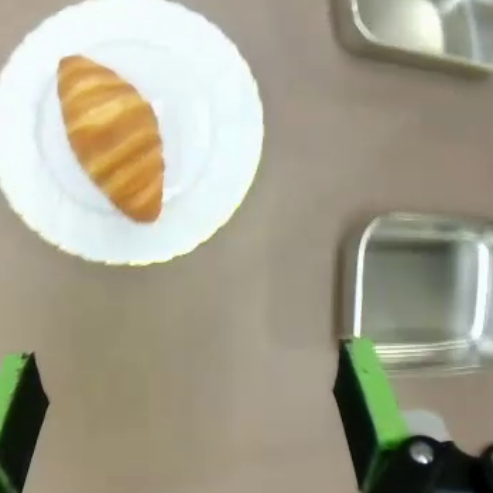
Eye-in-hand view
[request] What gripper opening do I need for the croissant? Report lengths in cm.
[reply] 6.8
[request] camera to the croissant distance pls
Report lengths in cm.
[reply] 36.2
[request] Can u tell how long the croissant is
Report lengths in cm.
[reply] 12.7
